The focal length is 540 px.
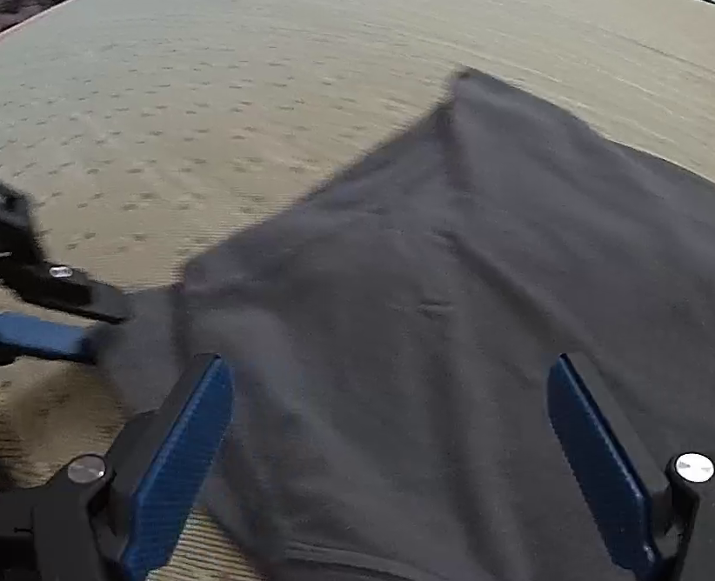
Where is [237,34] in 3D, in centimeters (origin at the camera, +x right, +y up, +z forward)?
(-12.0, 24.5, 46.8)

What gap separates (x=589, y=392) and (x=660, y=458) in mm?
119

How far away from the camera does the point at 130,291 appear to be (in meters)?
0.256

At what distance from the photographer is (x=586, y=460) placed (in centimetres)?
8.9

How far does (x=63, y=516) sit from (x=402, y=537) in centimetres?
12.9

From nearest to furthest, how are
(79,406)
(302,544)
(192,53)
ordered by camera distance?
(302,544)
(79,406)
(192,53)

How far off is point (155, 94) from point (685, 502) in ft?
1.445

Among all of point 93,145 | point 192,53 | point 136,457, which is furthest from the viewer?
point 192,53

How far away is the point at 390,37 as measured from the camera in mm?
444

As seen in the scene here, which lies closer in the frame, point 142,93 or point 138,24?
point 142,93

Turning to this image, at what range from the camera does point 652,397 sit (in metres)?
0.192

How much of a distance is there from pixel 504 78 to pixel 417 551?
34.9 cm

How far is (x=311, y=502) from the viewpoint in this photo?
0.179m

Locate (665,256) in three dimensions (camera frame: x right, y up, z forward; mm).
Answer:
(152, 13, 232)

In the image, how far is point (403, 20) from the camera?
0.473 metres

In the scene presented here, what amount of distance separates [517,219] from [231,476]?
0.177 m

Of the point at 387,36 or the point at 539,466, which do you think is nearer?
the point at 539,466

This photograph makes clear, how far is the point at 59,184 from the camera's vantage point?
324 millimetres

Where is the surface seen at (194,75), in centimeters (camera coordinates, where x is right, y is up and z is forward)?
(-14.2, 17.9, 41.5)

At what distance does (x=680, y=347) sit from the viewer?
0.203 m

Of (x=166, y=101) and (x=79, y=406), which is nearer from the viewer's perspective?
(x=79, y=406)

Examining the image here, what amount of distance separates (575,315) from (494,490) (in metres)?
0.086

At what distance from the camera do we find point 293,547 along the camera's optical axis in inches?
6.64
